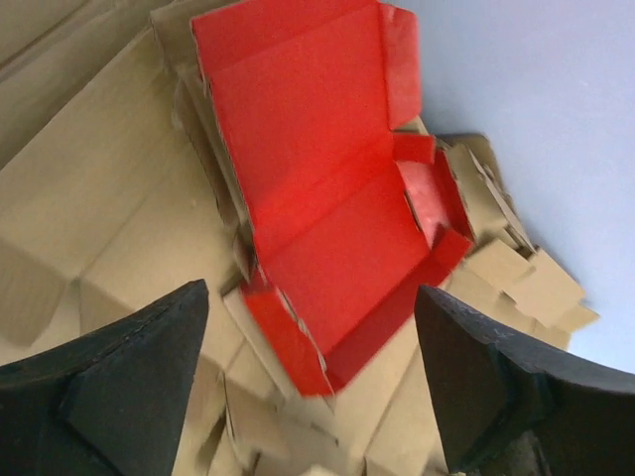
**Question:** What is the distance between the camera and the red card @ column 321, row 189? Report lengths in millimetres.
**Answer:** About 250 millimetres

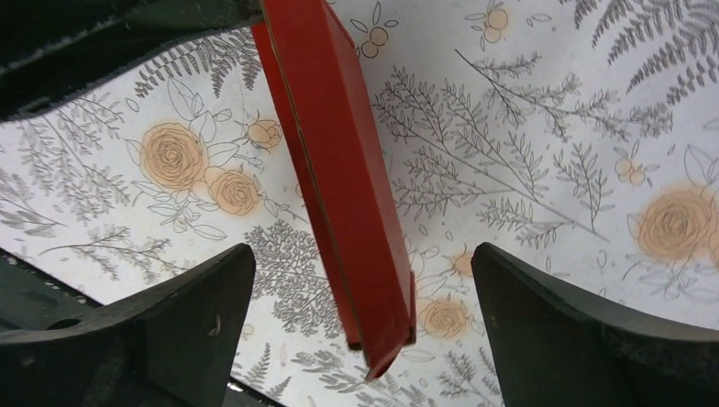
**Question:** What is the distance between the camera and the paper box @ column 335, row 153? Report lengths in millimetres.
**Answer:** About 119 millimetres

